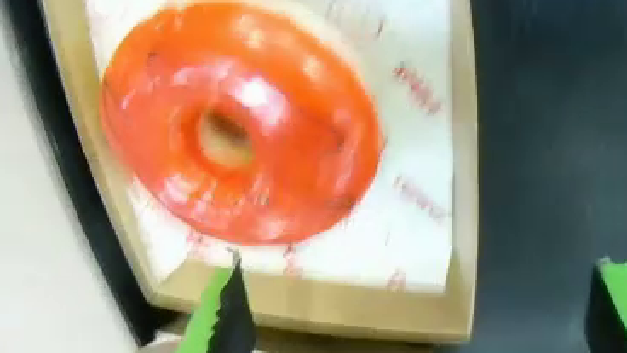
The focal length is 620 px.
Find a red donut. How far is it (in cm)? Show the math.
Pixel: (239, 120)
Edge pixels: (124, 40), (356, 205)
Size in pixels = √((356 - 124)² + (205 - 40)²) = 285 px
True size ≈ 8.9 cm
Depth = focal length · true size / size in pixels = 620 · 8.9 / 285 = 19.4 cm
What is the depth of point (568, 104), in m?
0.199
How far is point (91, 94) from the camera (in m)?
0.188
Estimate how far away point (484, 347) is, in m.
0.265
